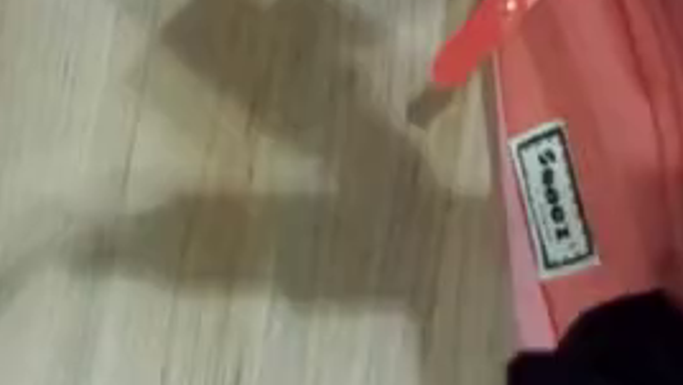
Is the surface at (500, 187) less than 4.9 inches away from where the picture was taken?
no
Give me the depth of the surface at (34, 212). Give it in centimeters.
27.6 centimeters
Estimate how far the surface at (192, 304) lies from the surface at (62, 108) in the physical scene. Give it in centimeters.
6.7 centimeters
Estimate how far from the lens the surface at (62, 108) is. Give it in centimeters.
27.9 centimeters
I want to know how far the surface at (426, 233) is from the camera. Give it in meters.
0.266 meters
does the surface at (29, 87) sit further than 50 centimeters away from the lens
no
